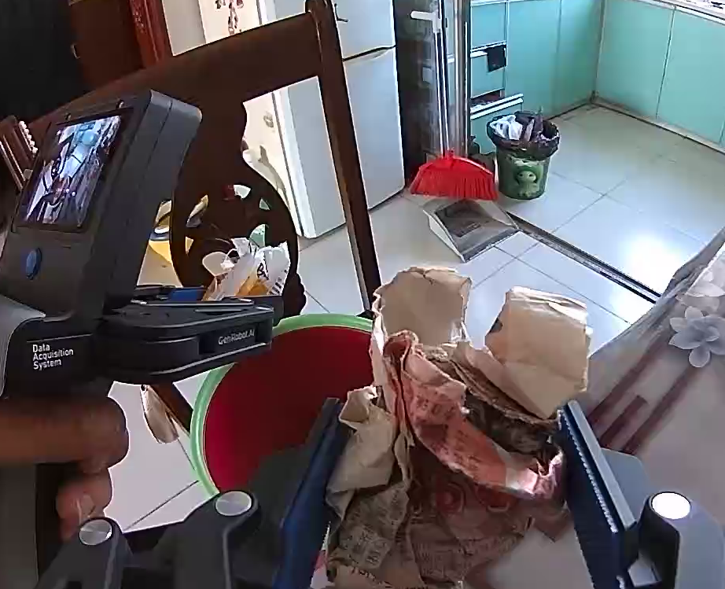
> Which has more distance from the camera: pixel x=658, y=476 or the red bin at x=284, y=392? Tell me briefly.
My answer is the red bin at x=284, y=392.
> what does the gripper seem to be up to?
throwing away crumpled paper
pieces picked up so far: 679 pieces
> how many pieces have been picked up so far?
679 pieces
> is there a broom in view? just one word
yes
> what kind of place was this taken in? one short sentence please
it's inside a home with a white tiled floor, looking toward a kitchen area.
